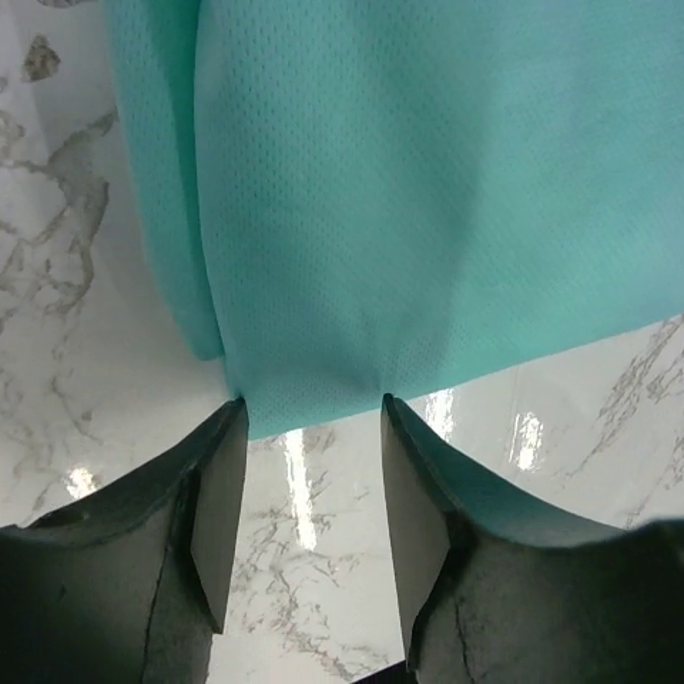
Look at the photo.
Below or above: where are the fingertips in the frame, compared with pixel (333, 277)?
In the frame, the fingertips are below pixel (333, 277).
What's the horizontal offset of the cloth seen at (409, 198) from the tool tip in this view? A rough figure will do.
Right: 1 inch.
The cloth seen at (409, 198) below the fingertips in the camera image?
No.
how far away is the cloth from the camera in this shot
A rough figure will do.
6 inches.
